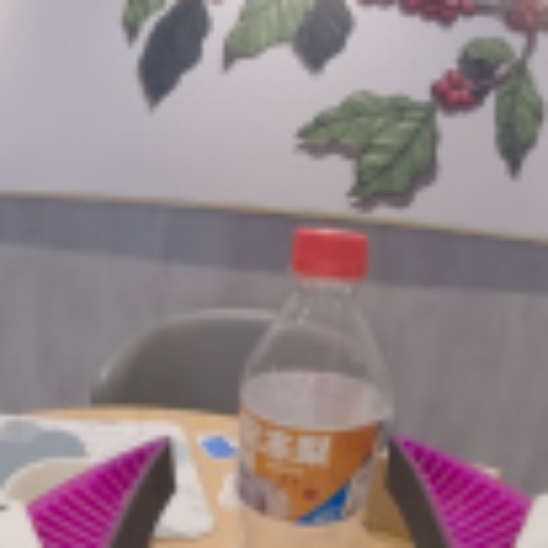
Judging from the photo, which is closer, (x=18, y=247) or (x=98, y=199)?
(x=98, y=199)

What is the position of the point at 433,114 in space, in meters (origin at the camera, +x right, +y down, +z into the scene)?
(0.431, -0.432, 1.159)

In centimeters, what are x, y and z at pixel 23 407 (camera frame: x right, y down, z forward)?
(-89.1, 47.4, 143.8)

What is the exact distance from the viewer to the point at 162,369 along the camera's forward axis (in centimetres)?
104.1

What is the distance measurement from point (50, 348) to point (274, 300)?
29.81 inches

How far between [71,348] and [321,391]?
1.406 m

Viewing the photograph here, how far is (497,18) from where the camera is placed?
110.2 centimetres

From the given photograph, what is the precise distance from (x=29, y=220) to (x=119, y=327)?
17.92 inches

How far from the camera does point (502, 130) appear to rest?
3.771 ft

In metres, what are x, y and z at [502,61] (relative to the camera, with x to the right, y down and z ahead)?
(0.655, -0.611, 1.120)

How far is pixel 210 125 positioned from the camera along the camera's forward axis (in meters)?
1.208

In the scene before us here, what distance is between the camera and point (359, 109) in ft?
3.848

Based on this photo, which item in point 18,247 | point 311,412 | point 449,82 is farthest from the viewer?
point 18,247

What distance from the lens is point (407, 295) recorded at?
49.98 inches

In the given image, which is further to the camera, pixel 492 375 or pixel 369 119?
pixel 492 375

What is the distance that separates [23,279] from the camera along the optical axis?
53.74 inches

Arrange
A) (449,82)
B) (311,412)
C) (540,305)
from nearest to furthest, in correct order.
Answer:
1. (311,412)
2. (449,82)
3. (540,305)

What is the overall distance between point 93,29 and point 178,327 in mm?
927

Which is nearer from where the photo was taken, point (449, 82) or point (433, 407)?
point (449, 82)

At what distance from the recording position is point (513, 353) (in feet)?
4.181

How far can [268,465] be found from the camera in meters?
0.168

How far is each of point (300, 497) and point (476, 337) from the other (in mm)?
1257

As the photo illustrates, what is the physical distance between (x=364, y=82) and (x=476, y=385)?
3.092 feet
